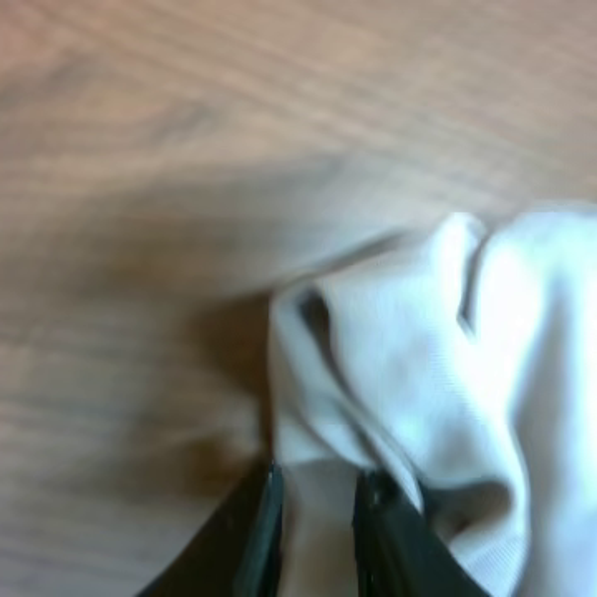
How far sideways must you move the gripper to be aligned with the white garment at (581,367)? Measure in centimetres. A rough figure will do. 6cm to the right
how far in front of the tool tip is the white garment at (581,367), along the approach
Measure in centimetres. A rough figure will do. ~4cm
